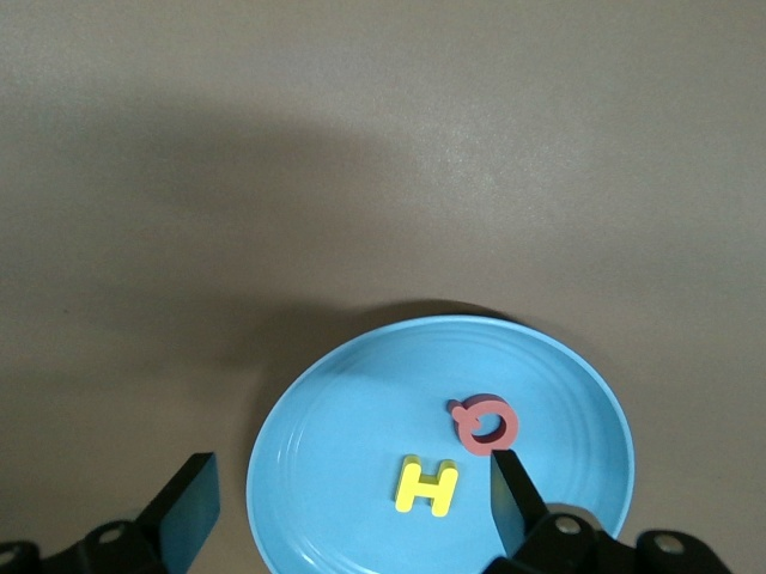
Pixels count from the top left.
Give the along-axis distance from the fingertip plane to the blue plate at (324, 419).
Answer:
About 0.074 meters.
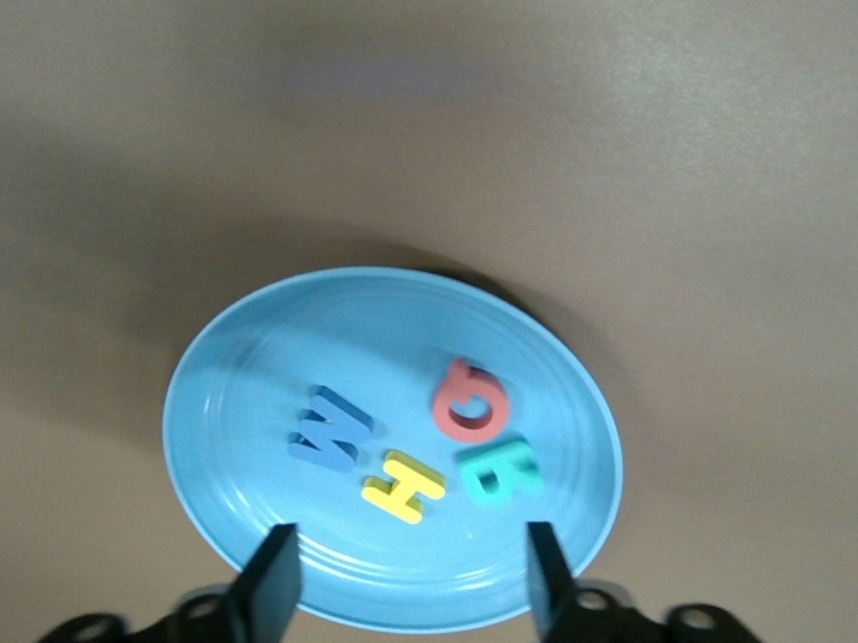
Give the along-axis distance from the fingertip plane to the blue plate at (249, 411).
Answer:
About 0.088 meters.
